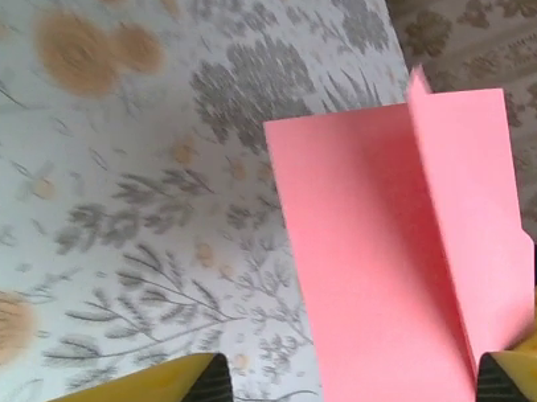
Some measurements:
Is the gripper more to the left than the plane near (393, 267) is?

Yes.

How deep is the plane near (393, 267) relative to the fingertips, in the gripper's pointing direction?

0.069 meters.

